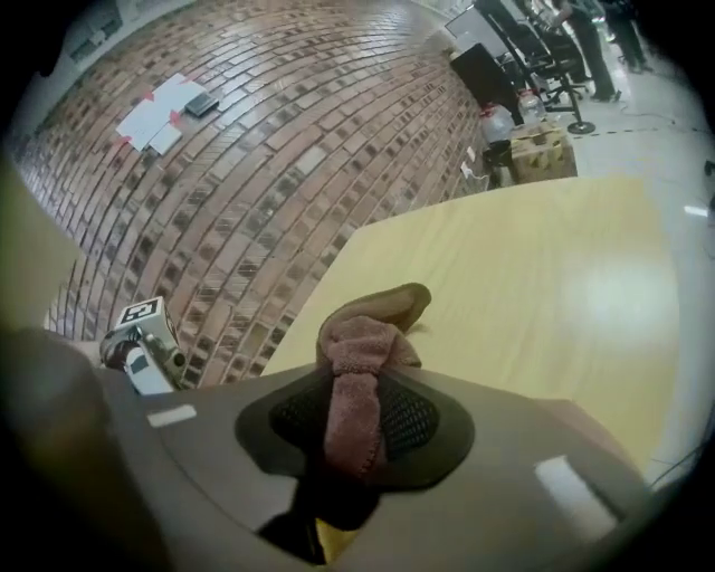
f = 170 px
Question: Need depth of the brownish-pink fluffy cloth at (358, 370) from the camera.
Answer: 3.6 inches.

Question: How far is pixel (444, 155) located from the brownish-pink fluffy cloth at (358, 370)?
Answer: 43.8 inches.

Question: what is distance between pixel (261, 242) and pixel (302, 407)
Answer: 18.7 inches.

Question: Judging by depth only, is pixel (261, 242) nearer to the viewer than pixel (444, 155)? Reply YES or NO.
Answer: YES.

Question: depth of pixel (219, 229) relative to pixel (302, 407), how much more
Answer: 12.3 inches.

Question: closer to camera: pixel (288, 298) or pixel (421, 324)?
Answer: Pixel (421, 324).

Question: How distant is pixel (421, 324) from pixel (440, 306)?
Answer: 1.0 inches.

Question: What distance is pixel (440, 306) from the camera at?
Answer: 6.3 inches.

